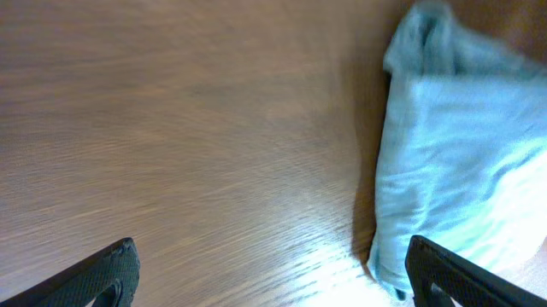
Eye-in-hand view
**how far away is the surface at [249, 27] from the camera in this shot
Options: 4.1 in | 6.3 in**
6.3 in

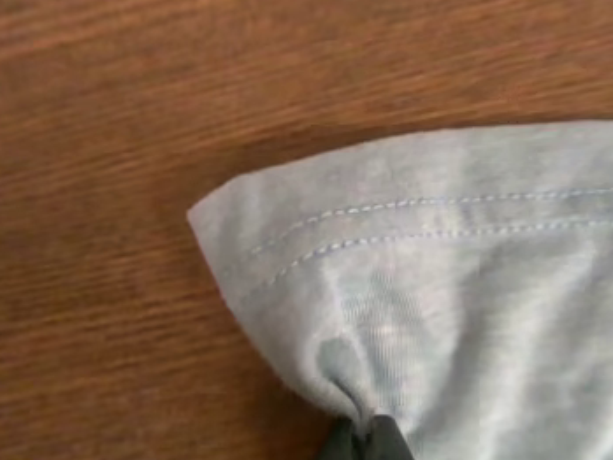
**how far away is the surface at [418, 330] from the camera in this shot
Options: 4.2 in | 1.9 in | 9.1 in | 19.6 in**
4.2 in

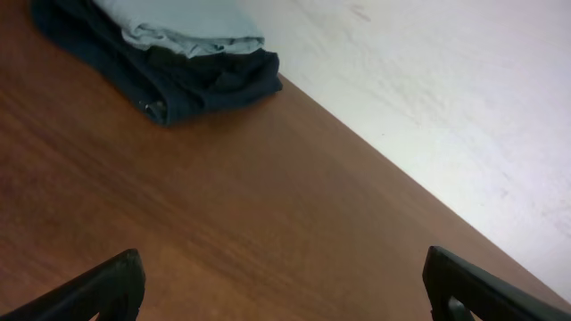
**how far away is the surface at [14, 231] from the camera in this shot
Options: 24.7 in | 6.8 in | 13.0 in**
6.8 in

